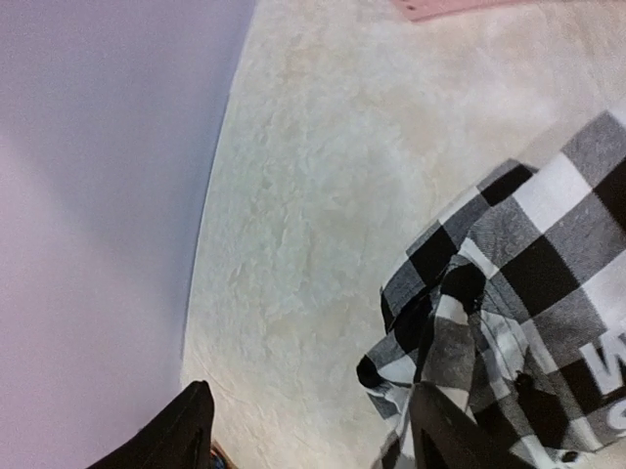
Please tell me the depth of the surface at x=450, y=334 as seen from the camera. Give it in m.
0.164 metres
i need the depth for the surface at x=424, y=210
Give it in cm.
27.0 centimetres
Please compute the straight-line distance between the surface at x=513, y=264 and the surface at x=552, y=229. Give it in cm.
3.3 centimetres
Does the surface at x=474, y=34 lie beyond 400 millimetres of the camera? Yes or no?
No
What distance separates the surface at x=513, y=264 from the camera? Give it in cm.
17.4 centimetres
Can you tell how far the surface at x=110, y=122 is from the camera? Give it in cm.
39.2 centimetres
